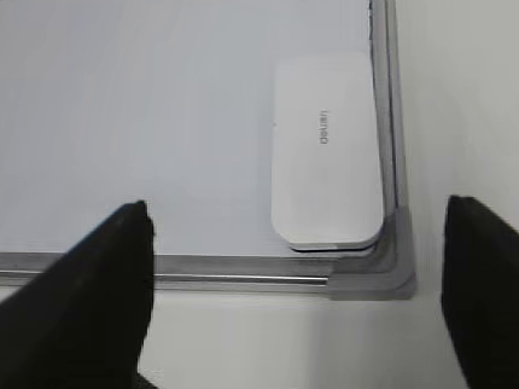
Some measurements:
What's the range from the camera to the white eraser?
345 mm
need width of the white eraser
63 mm
